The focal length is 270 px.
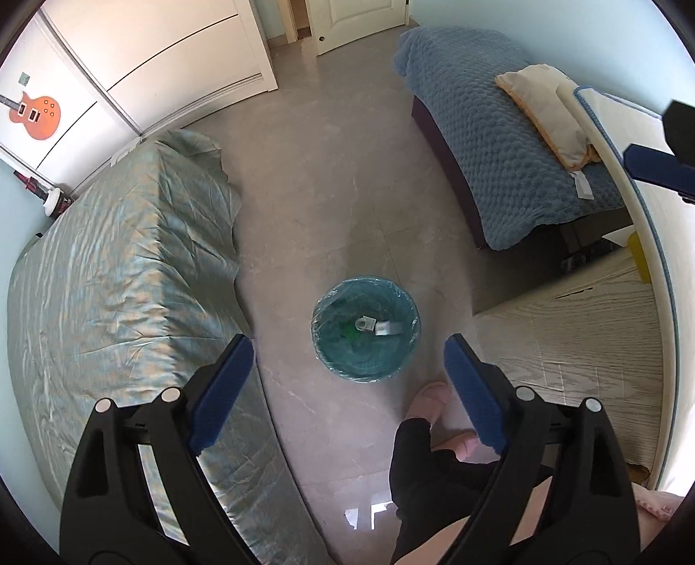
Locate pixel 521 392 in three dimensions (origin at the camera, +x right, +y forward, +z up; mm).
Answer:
(54, 67, -35)

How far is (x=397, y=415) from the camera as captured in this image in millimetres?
765

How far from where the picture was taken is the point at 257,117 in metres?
1.04

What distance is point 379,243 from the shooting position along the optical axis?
2.872ft

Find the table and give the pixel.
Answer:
[588, 329]

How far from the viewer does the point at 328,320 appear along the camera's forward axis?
670 mm

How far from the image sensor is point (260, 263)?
883 millimetres

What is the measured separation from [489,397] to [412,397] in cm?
79.0

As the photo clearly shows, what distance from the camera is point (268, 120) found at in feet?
3.38

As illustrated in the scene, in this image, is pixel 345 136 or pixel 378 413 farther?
pixel 345 136

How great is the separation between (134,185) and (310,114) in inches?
32.41

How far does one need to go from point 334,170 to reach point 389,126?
0.32 m

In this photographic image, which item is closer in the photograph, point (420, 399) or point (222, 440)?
point (222, 440)

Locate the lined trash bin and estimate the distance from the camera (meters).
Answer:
(366, 329), 0.765 meters

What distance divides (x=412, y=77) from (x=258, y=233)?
77.7 centimetres

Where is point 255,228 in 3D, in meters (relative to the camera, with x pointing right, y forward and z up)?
(-0.329, 0.911, 0.191)

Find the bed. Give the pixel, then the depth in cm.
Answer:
(128,269), 43.5 cm

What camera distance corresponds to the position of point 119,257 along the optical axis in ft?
1.45

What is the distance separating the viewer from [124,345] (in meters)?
0.40

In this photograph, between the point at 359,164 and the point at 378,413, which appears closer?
the point at 378,413
